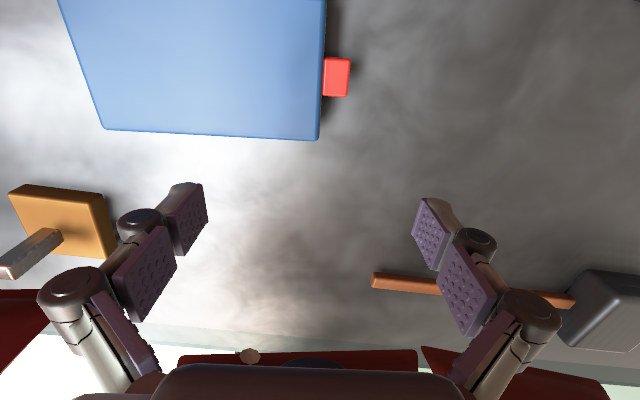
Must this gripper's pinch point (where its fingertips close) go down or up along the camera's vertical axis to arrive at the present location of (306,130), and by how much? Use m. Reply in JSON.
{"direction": "up", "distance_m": 0.055}

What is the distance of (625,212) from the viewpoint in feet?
0.89

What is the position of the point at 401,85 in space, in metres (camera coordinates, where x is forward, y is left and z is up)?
(0.211, -0.063, 0.088)

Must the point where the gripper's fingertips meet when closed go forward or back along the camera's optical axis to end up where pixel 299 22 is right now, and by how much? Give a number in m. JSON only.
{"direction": "forward", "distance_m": 0.026}

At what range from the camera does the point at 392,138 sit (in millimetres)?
233

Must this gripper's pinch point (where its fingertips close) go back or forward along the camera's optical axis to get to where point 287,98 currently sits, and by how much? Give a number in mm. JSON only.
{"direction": "forward", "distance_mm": 49}

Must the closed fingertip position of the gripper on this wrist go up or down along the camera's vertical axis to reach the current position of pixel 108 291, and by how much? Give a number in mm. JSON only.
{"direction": "down", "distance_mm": 23}

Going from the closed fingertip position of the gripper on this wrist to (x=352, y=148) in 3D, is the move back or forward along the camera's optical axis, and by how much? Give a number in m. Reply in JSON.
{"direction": "forward", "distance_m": 0.098}

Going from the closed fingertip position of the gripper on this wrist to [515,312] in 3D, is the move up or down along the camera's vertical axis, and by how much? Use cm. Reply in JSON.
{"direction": "down", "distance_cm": 2.8}

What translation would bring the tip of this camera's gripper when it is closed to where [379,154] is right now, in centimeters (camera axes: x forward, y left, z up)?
(10.0, -5.6, 4.4)

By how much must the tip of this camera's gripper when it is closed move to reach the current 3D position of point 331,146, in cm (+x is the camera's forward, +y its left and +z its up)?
(9.7, -1.4, 5.0)

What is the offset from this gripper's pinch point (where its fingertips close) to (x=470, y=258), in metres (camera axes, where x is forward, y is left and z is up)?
(-0.041, -0.058, -0.017)

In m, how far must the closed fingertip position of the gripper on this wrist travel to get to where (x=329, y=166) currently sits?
0.11

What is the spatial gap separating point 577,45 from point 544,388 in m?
0.33

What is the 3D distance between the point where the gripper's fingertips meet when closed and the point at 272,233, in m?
0.16

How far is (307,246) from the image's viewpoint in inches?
11.62

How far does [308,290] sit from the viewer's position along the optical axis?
331 millimetres

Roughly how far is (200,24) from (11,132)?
20.4 cm

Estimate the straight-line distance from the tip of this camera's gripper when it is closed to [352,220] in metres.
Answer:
0.14

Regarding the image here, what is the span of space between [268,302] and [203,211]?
0.789 feet
